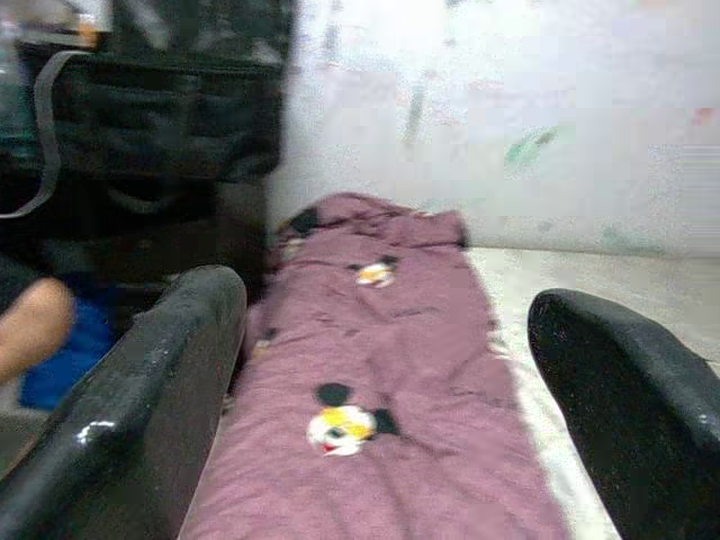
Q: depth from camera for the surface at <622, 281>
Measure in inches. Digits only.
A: 45.1
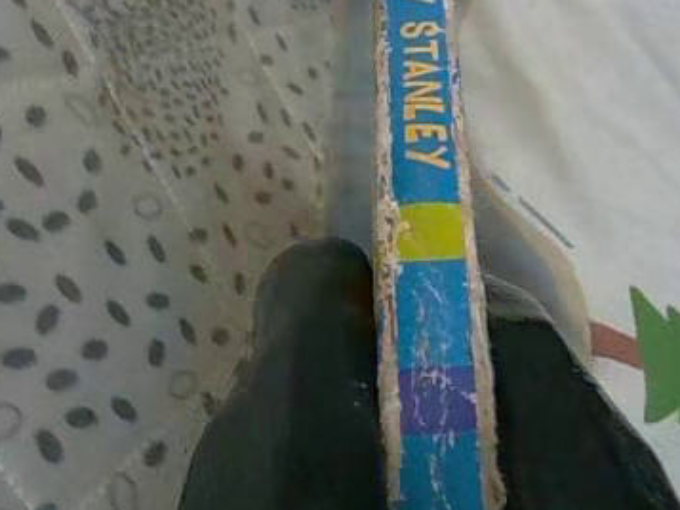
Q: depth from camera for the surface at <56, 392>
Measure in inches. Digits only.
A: 6.9
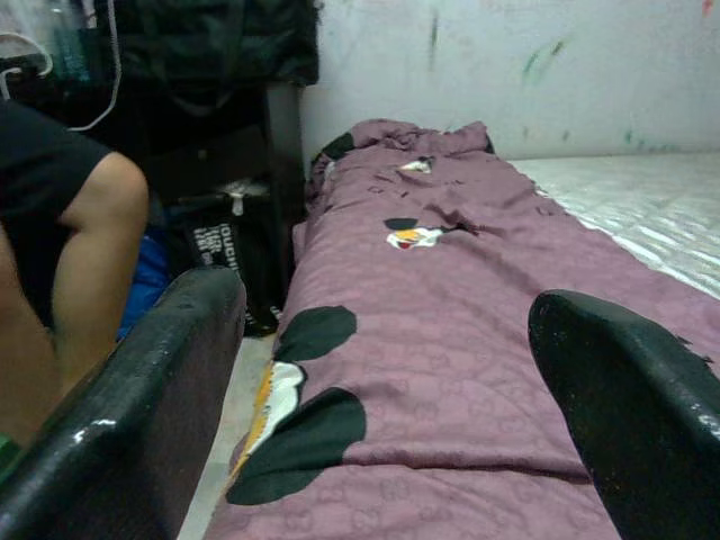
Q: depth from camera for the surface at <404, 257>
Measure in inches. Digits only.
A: 24.1
